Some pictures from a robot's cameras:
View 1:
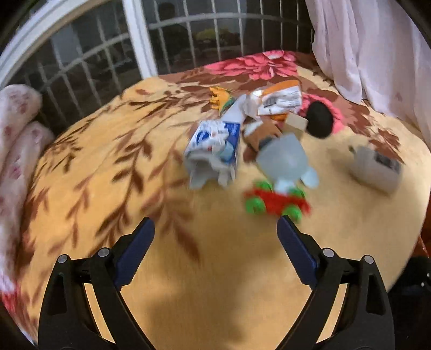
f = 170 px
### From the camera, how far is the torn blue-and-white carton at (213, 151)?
18.2 cm

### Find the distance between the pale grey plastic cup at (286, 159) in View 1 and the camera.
17.8 cm

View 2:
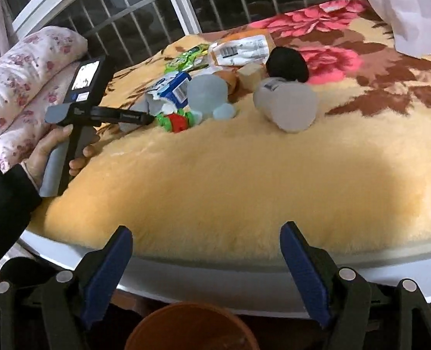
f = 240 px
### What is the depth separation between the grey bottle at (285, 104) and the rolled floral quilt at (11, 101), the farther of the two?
26.3 cm

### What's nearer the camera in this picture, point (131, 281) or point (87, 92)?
point (87, 92)

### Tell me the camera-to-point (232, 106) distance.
32.2 cm

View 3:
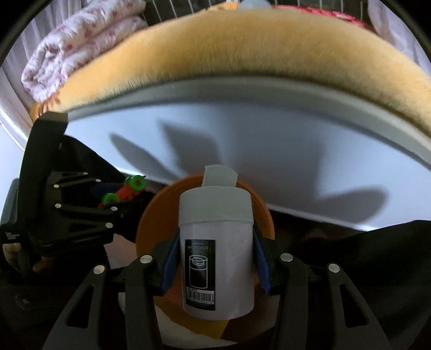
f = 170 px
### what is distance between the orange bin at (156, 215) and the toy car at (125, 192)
13.5 cm

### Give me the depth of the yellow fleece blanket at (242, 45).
9.0 cm

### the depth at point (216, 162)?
32.2 cm

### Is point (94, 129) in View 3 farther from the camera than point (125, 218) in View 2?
yes

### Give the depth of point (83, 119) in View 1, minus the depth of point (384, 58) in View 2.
9.5 cm

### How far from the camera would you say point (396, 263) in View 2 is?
16.9 cm

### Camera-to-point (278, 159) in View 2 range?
19.2 cm

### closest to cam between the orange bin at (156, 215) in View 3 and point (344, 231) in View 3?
the orange bin at (156, 215) in View 3

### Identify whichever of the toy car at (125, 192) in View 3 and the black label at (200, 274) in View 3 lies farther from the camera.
the toy car

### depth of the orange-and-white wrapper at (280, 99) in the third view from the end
23.8 cm

